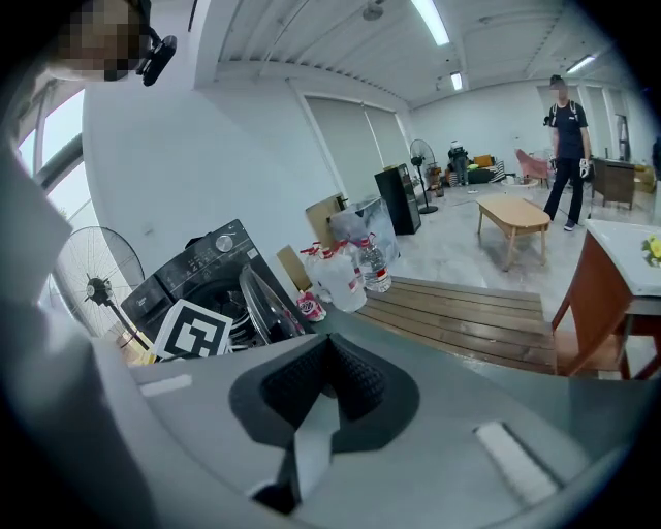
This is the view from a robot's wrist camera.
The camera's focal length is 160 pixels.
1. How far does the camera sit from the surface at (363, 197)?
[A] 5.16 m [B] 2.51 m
[B]
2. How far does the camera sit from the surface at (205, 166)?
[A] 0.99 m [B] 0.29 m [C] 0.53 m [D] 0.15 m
[A]
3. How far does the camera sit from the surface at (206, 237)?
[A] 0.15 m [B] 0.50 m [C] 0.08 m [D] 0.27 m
[B]
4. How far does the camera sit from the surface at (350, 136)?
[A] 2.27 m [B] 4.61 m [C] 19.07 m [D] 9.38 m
[A]
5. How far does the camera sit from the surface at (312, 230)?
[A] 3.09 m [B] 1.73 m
[B]
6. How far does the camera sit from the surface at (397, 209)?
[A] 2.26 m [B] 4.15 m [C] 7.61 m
[A]
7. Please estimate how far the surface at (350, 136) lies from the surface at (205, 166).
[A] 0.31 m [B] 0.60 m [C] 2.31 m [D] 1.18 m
[C]
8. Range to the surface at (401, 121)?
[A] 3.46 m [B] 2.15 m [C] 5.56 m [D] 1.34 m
[A]
